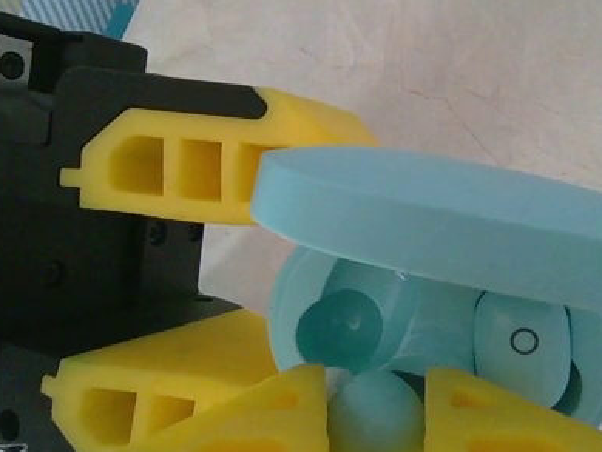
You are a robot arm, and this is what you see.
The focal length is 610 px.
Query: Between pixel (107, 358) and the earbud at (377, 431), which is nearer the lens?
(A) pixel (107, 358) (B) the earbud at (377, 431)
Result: (B) the earbud at (377, 431)
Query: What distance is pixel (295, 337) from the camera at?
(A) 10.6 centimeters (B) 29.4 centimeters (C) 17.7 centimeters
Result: (A) 10.6 centimeters
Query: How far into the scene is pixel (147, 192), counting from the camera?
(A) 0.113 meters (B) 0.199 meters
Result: (A) 0.113 meters
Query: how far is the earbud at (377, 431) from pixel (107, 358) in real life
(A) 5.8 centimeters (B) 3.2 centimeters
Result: (A) 5.8 centimeters
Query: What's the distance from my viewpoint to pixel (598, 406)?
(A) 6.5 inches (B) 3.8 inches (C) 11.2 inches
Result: (B) 3.8 inches
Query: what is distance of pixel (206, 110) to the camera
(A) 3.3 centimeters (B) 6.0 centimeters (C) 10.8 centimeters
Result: (C) 10.8 centimeters
